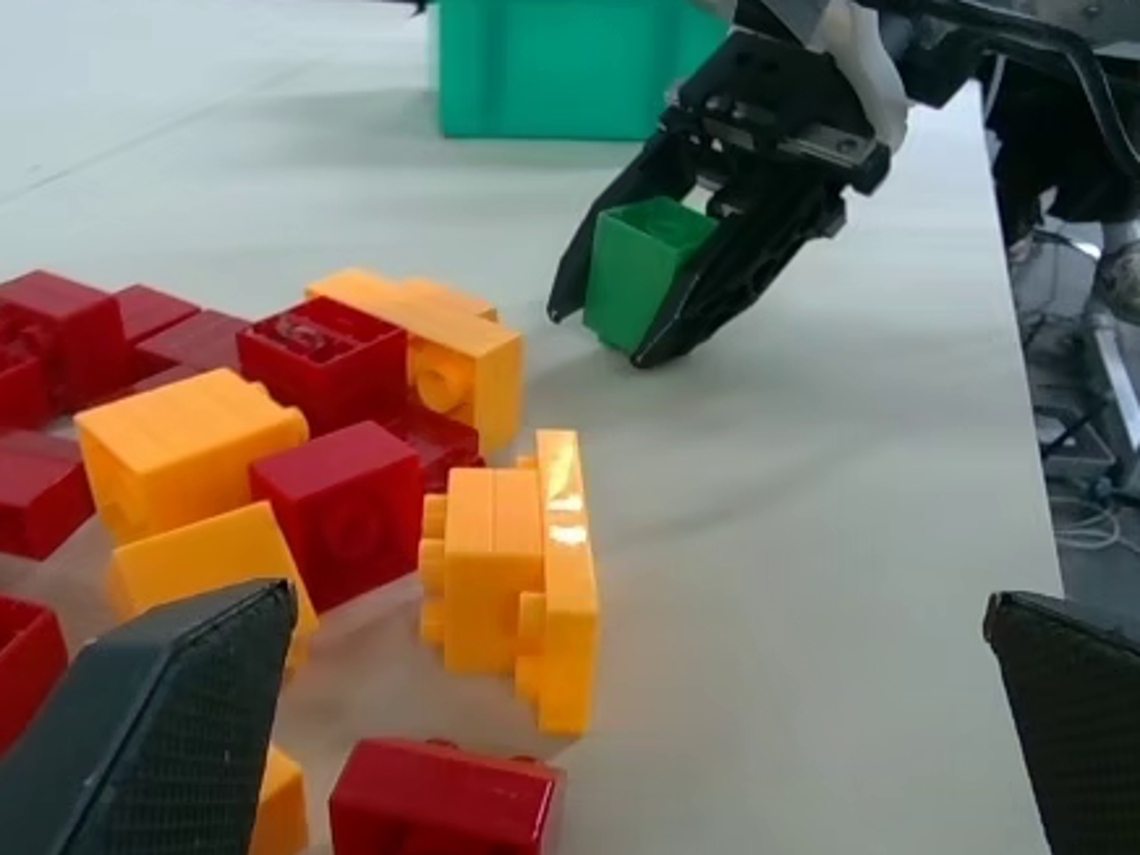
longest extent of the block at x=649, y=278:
2 inches
